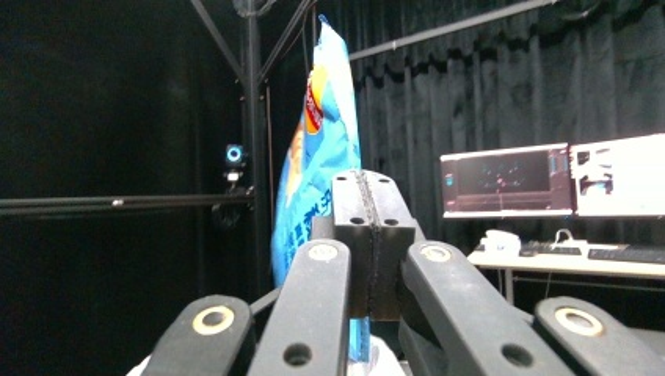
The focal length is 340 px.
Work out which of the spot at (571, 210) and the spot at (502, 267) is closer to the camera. the spot at (502, 267)
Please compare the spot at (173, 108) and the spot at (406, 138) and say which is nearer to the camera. the spot at (173, 108)
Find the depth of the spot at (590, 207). ~157 centimeters
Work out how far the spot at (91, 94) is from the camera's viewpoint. ~116 centimeters
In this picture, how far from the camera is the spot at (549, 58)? ~185 centimeters
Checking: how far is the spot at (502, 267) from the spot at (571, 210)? ~53 centimeters
